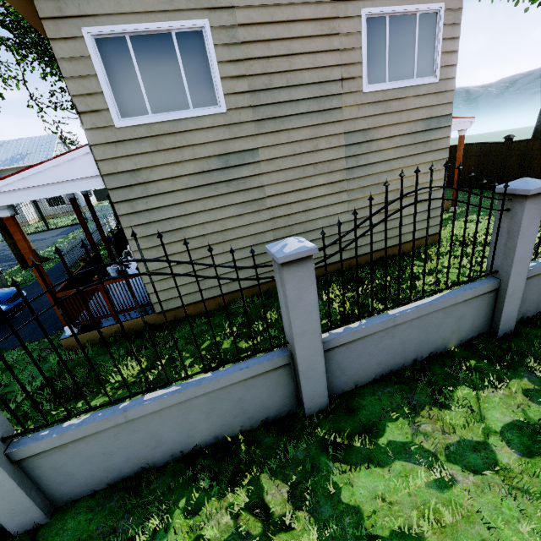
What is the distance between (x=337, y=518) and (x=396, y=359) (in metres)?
2.09

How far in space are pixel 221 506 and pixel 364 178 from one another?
660 cm

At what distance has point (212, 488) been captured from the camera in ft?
9.82

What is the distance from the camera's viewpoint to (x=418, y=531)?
93.2 inches

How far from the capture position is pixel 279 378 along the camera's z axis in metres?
3.39

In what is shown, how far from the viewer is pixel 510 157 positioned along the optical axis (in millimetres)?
11180

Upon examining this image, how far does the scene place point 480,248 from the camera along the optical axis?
23.4 ft

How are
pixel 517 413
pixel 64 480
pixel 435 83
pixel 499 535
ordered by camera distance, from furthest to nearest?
pixel 435 83, pixel 517 413, pixel 64 480, pixel 499 535

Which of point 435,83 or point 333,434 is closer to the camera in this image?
point 333,434

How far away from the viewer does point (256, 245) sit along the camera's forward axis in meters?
6.32

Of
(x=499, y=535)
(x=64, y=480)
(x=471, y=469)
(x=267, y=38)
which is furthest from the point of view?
(x=267, y=38)

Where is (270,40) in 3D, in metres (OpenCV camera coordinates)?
(-0.01, -4.25, 5.01)

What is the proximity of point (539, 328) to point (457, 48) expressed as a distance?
6.18 metres

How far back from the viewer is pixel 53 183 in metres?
5.08

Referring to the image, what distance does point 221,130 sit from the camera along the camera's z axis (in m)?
5.28

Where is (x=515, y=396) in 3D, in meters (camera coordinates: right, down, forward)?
(3.06, 1.57, 3.38)

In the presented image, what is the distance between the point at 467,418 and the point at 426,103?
6.59 metres

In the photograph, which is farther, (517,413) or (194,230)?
(194,230)

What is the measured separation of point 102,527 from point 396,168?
8102mm

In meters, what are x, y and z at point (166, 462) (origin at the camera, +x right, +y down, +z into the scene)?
(-1.28, 2.35, 3.31)

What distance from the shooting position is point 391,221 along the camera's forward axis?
7199 mm

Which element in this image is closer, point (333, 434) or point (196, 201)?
point (333, 434)

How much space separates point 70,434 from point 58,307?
1435 millimetres
